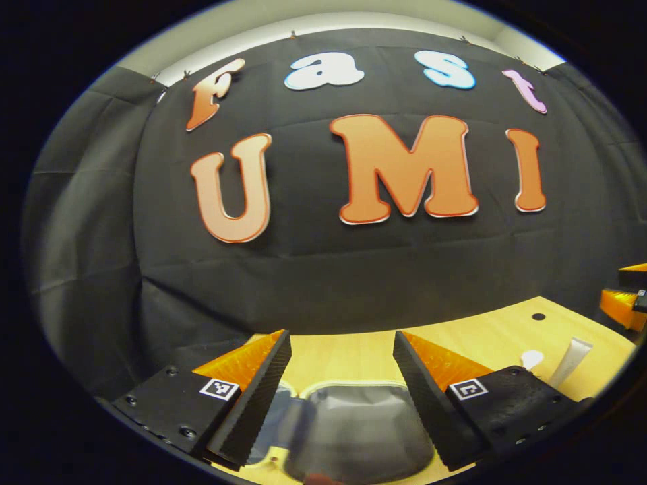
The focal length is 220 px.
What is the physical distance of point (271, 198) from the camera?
540 mm

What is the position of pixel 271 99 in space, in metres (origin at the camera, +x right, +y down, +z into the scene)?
(-0.157, -0.458, 0.470)

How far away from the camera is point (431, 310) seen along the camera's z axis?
1.896ft

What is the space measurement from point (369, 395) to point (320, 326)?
342 mm

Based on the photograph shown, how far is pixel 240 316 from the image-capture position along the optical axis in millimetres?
661

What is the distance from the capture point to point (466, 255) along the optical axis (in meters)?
0.523

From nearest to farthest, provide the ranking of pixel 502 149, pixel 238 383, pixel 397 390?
pixel 238 383, pixel 397 390, pixel 502 149

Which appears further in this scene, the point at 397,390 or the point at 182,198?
the point at 182,198

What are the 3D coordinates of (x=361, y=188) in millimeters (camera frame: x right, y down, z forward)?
(91, -149, 505)

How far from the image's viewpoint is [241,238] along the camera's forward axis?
568 mm

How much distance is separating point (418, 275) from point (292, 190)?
1.415ft

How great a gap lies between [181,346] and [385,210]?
937 millimetres

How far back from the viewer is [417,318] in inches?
23.28

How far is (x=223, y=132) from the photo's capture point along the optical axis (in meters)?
0.507

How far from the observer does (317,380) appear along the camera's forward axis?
43.2 centimetres

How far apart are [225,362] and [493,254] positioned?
2.330 feet

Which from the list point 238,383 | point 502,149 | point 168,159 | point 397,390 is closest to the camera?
point 238,383

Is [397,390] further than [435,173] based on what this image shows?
No

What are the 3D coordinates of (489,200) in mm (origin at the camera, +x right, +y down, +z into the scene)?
(470, -141, 471)

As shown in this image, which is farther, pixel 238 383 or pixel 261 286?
pixel 261 286

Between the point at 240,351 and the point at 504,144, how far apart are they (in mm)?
789

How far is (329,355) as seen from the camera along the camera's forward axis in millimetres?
548

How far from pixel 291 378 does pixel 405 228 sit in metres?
0.539
